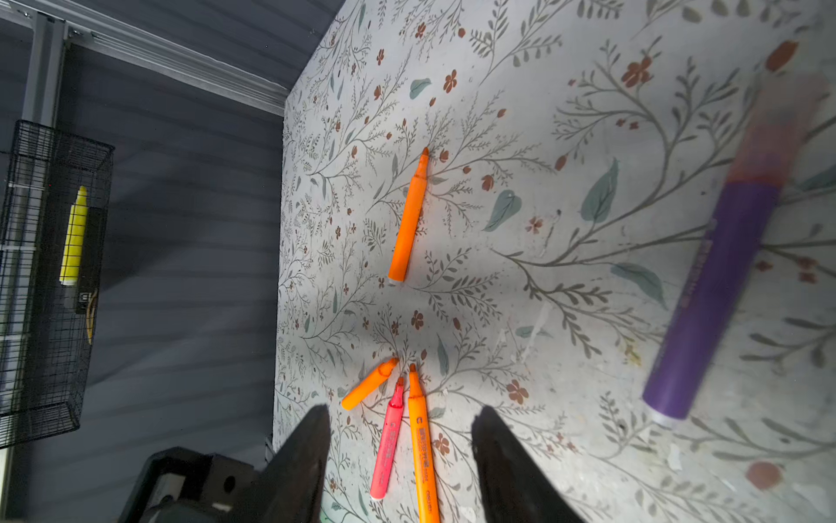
Suppose the purple pen @ (x=747, y=198) is to be moved into the pink pen @ (x=396, y=405)'s column of the photo. Is the needed shift toward the left?
yes
If a depth map placed the purple pen @ (x=747, y=198) at the distance where the orange pen @ (x=405, y=240) really is, would the mapped distance for the purple pen @ (x=747, y=198) be too high or too low?
too high
If the pink pen @ (x=396, y=405) and the purple pen @ (x=747, y=198) were towed in a line straight toward the camera, would the purple pen @ (x=747, y=198) be in front?
yes
If the image is read out row by row starting from the top, is the pink pen @ (x=396, y=405) reached after the purple pen @ (x=747, y=198)?
yes
Asked which side of the orange pen @ (x=405, y=240) the purple pen @ (x=747, y=198) is on, which answer would be the truth, right or left?
right
